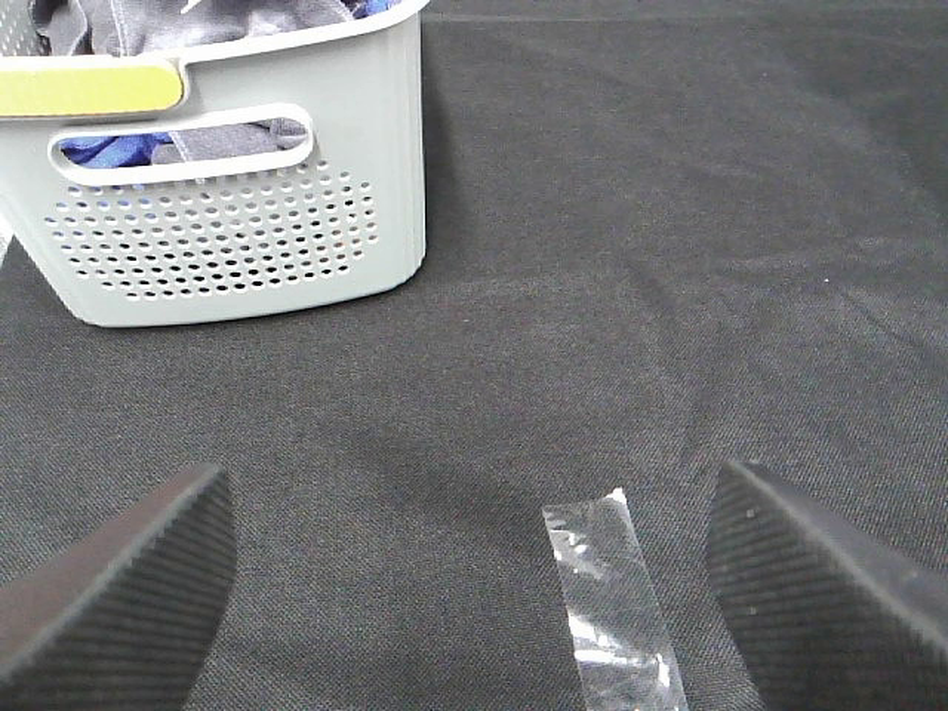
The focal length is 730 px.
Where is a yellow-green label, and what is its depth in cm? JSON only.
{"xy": [89, 89], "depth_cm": 31.2}
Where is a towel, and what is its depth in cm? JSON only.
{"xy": [209, 22], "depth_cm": 46.8}
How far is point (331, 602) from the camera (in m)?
0.351
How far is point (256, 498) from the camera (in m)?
0.386
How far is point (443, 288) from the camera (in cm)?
48.2
